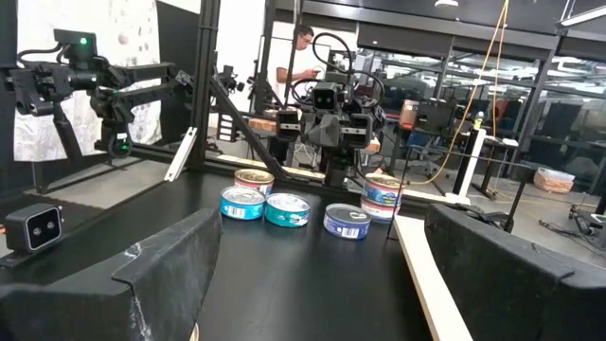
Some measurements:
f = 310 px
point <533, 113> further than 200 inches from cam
no
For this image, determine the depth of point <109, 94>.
Maybe 75.0 centimeters.
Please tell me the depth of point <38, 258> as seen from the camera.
Looks like 36.5 centimeters.
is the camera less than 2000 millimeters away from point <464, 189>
no
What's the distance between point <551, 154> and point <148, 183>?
roughly 502.6 centimeters
